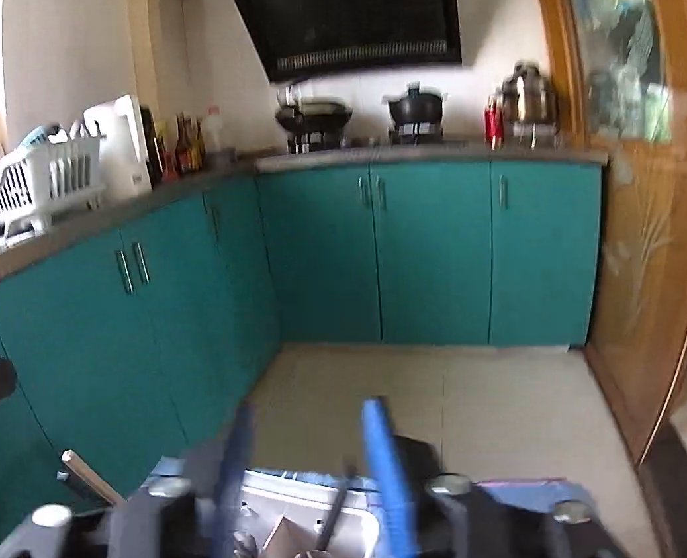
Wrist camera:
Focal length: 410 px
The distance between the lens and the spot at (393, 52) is 1.55 metres.
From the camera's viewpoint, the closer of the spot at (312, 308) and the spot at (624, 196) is the spot at (624, 196).
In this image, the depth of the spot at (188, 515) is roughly 0.07 metres.
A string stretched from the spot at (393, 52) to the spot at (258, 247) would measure 1.02 metres.
